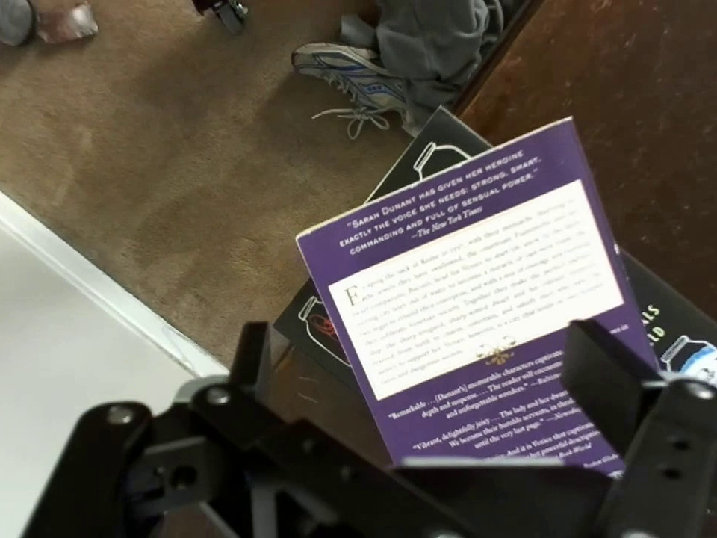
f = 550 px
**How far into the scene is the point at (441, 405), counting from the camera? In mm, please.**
303 millimetres

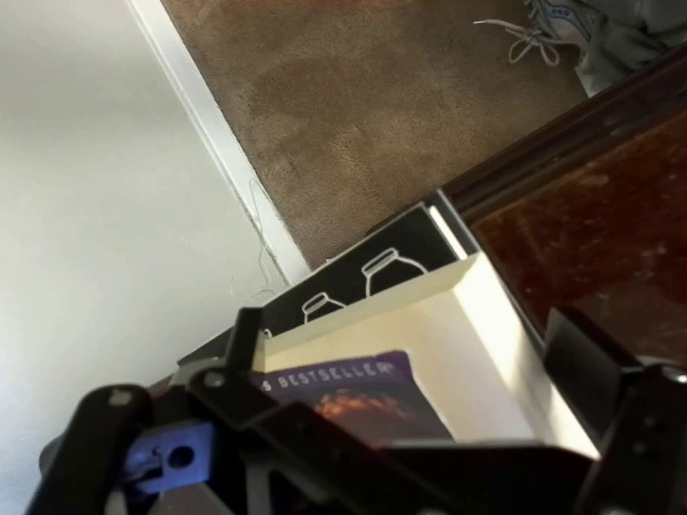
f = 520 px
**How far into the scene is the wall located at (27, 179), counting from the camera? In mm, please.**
756 millimetres

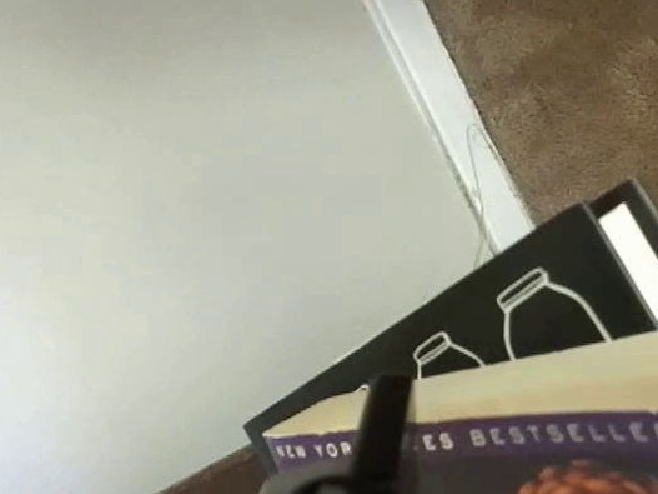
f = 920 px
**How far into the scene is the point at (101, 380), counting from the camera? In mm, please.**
805 millimetres

